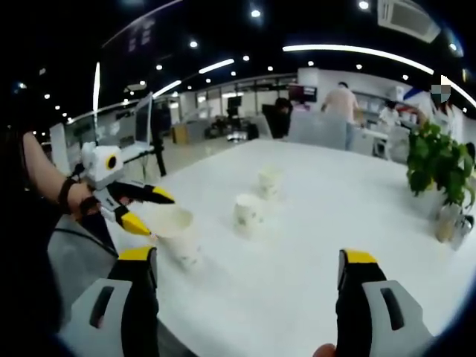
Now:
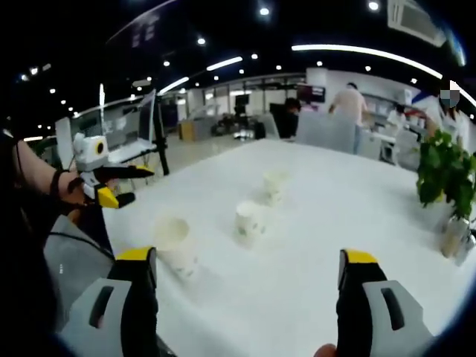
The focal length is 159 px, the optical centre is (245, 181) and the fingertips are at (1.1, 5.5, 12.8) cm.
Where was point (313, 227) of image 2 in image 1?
[308, 219]
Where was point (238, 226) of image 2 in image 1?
[237, 217]
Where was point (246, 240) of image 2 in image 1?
[245, 230]
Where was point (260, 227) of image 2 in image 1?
[258, 217]
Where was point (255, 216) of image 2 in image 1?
[253, 207]
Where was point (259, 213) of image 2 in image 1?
[256, 205]
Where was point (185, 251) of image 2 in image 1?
[189, 239]
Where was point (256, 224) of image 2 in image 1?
[254, 213]
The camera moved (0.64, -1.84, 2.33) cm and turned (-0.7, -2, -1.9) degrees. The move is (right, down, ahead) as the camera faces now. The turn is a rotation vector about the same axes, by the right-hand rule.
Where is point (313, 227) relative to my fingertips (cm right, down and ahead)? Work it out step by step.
In image 1: (308, 219)
Lens distortion: small
Without the rotation = (308, 219) rotated by (0.7, 2, 1.9) degrees = (313, 220)
Shift in y = 220 - 227 = -7 px, too small to triangulate
Depth ~ 34.4 cm
Right of the camera ~ 16.2 cm
Down from the camera ~ 11.2 cm
Offset = (right, down, depth) - fingertips = (16.2, 11.2, 34.4) - (1.1, 5.5, 12.8) = (15.1, 5.7, 21.6) cm
Between the fingers? no
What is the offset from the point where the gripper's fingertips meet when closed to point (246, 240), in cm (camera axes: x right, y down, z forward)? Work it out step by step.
In image 1: (245, 230)
Lens distortion: too large to triangulate
Depth ~ 30.2 cm
Right of the camera ~ 0.1 cm
Down from the camera ~ 11.9 cm
Offset = (right, down, depth) - fingertips = (0.1, 11.9, 30.2) - (1.1, 5.5, 12.8) = (-1.0, 6.4, 17.4) cm
Between the fingers? no
